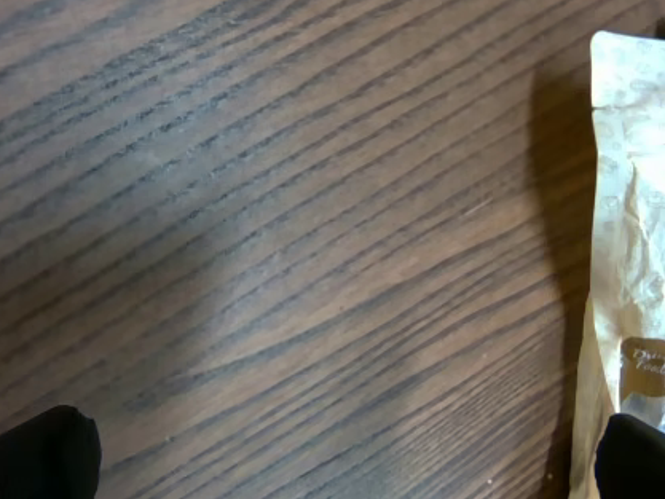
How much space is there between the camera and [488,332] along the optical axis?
18.3 cm

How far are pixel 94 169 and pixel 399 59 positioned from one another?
3.96 inches

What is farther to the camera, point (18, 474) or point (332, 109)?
point (332, 109)

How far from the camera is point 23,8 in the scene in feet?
0.446

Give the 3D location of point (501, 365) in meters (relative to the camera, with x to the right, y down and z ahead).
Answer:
(0.061, 0.042, 0.184)

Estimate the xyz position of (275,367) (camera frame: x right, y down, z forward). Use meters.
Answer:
(-0.017, 0.036, 0.157)

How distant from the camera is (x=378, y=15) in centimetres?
16.9

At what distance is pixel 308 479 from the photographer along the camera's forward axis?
0.526 feet

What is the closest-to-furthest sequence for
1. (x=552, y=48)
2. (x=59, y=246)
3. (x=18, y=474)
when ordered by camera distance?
(x=18, y=474)
(x=59, y=246)
(x=552, y=48)

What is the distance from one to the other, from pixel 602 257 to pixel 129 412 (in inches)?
6.02

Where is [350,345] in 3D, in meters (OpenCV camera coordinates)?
(0.006, 0.031, 0.165)

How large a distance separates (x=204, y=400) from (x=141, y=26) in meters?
0.108

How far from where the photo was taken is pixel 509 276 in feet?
0.609

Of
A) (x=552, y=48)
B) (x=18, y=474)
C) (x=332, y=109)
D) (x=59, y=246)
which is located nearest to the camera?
(x=18, y=474)

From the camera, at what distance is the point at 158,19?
0.147m

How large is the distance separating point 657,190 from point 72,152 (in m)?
0.171

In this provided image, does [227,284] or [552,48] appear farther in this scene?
[552,48]

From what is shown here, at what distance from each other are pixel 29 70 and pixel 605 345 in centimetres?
19.6

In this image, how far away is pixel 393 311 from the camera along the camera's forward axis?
6.70 inches

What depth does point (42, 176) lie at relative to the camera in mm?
137

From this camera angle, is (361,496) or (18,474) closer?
(18,474)

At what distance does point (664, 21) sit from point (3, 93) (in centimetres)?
24.3

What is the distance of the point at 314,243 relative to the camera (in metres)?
0.161
